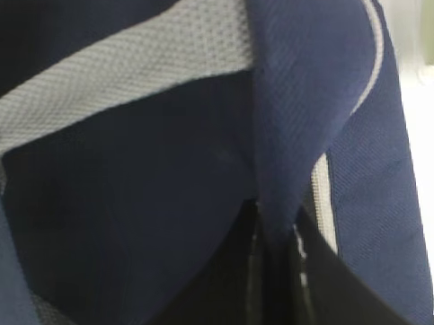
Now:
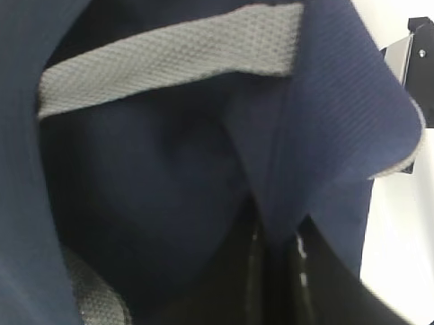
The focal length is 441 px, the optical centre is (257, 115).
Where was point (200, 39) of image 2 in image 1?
moved
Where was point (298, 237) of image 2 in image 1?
on the gripper
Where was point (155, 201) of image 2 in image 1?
out of view
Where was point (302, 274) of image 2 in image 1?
on the gripper
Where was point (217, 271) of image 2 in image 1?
on the gripper
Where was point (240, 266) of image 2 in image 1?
on the gripper
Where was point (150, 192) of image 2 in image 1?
out of view
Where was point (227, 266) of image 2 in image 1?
on the gripper
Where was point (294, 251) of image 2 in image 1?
on the gripper
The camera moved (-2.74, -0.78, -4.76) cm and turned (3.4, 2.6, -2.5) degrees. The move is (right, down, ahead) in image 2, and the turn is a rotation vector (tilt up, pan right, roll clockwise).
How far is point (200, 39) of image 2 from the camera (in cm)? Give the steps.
Match in image 1: it moved, so can't triangulate
Estimated depth ≈ 9.6 cm
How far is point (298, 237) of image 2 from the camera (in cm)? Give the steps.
Match in image 1: it moves with the camera, so can't triangulate
Estimated depth ≈ 9.4 cm
